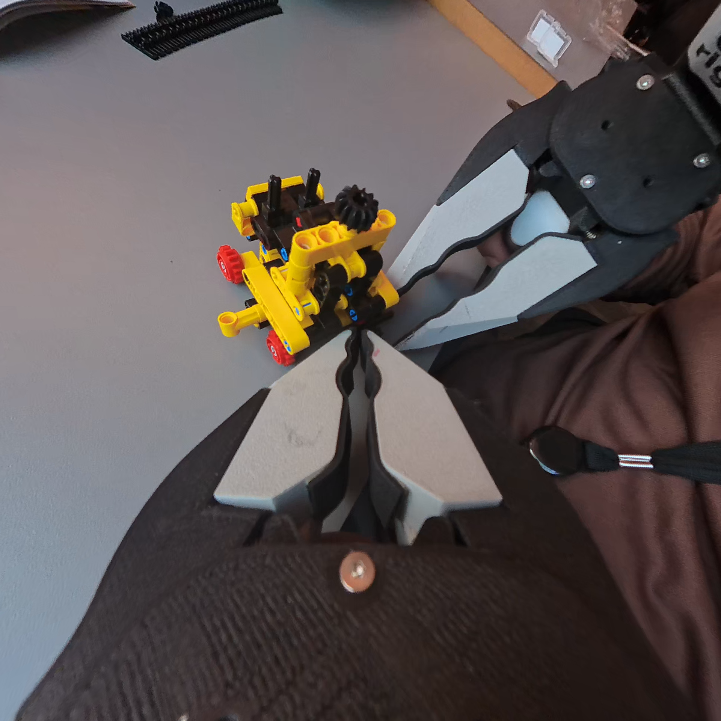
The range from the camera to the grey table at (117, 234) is 14.2cm.
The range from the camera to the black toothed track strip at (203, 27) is 21.8cm.
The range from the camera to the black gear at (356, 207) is 8.9cm.
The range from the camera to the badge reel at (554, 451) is 19.3cm.
